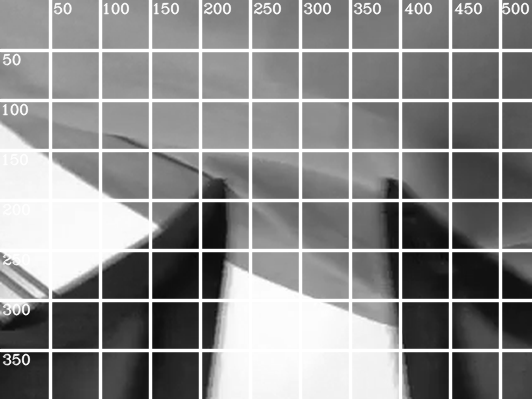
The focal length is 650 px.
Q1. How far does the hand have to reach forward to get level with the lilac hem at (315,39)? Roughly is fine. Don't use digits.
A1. Fifty-four millimetres.

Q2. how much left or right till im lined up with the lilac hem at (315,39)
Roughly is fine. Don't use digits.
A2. Right three millimetres.

